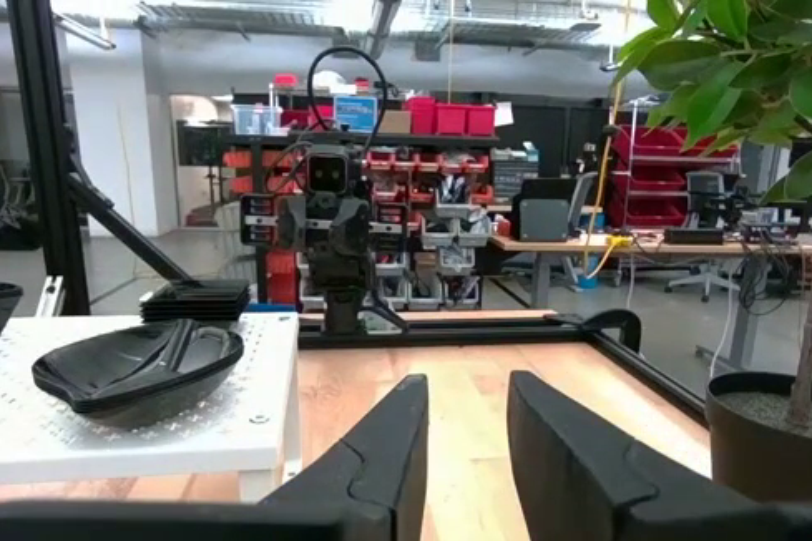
What lateral correction lines the TCP up with the rounded plate near (x=138, y=369)?
a) 14cm to the left
b) 14cm to the right
=> a)
So how far away from us is the rounded plate near (x=138, y=369) in this picture?
a) 24cm
b) 51cm
=> a)
